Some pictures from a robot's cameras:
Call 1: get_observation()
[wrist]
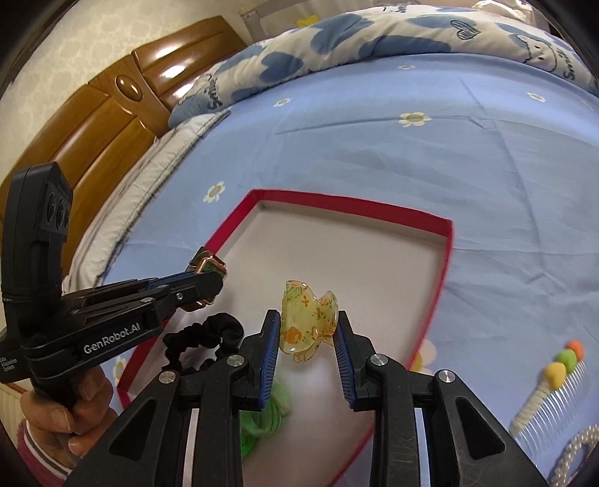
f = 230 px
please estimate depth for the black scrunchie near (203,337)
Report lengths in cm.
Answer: 16.9 centimetres.
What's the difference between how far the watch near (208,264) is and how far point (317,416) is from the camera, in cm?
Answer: 4.8 centimetres.
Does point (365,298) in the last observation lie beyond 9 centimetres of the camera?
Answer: Yes.
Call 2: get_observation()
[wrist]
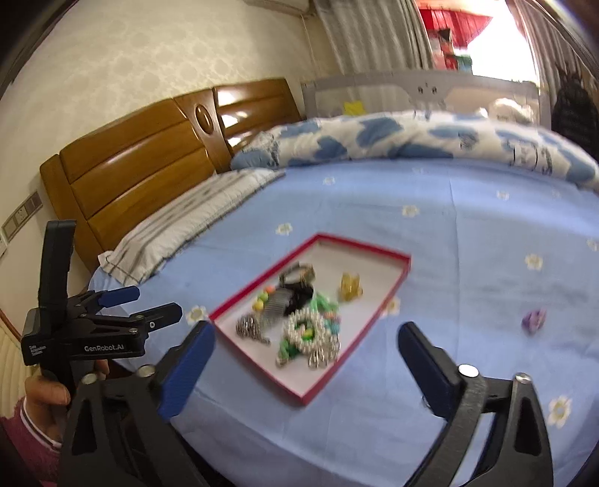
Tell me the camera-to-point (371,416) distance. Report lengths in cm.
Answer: 19.7 centimetres.
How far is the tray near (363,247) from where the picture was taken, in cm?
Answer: 43.2 centimetres.
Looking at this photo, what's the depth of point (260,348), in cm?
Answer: 30.8 centimetres.
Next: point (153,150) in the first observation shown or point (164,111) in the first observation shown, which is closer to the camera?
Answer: Point (153,150) in the first observation shown.
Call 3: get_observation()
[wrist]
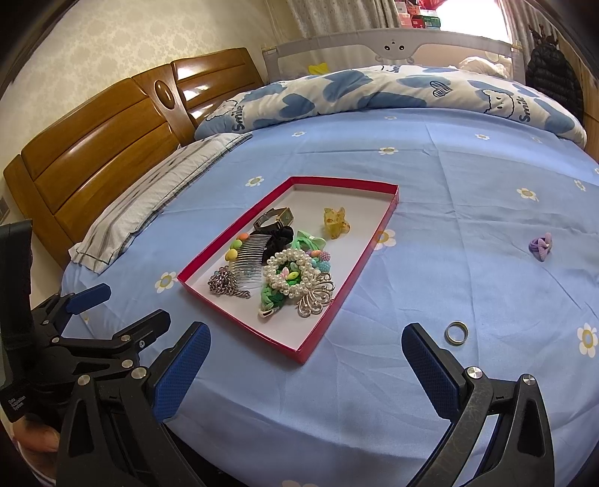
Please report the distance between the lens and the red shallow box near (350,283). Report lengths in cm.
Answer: 23.1 centimetres.
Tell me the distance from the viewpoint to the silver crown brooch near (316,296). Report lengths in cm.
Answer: 23.7 centimetres.
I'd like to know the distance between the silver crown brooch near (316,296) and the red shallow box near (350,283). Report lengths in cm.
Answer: 3.7 centimetres.
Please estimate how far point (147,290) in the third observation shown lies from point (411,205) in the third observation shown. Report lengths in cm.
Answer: 44.7 centimetres.
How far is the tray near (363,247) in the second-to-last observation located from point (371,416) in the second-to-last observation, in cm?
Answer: 30.5 centimetres.
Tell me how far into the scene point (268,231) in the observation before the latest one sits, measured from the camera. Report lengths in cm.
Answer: 59.1 centimetres.
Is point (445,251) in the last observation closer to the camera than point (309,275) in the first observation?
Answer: No.
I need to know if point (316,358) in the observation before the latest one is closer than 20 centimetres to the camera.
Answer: No.
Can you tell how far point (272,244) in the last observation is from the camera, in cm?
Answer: 30.0 centimetres.
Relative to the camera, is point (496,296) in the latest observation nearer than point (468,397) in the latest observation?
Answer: No.
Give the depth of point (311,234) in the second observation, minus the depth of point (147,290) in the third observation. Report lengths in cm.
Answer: 21.7 centimetres.
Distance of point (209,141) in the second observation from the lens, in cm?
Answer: 105.7 centimetres.
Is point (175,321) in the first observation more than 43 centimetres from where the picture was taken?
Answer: No.
